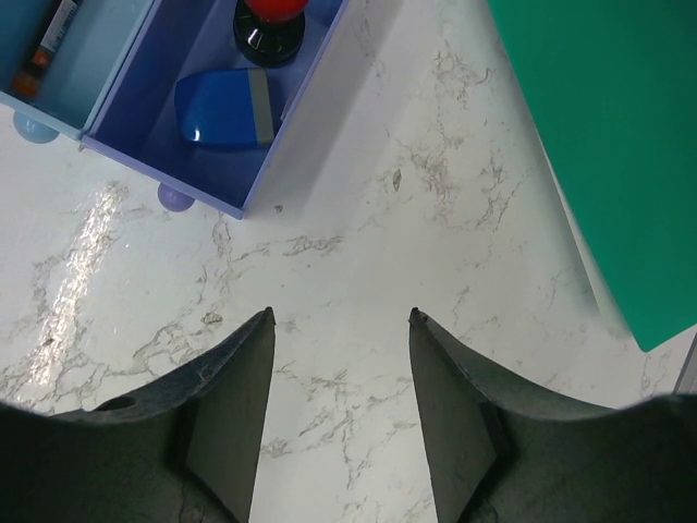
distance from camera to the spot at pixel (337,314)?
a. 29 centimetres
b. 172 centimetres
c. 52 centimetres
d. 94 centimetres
a

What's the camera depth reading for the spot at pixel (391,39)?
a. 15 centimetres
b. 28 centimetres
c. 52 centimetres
b

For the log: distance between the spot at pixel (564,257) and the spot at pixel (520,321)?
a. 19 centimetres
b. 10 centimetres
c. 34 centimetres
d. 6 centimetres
d

